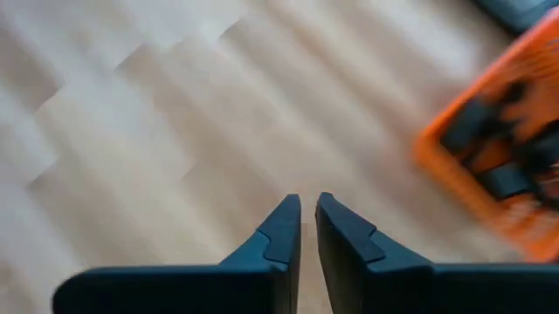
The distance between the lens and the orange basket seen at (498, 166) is 21 centimetres.
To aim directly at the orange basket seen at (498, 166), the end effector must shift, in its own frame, down.
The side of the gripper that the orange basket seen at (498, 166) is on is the right.
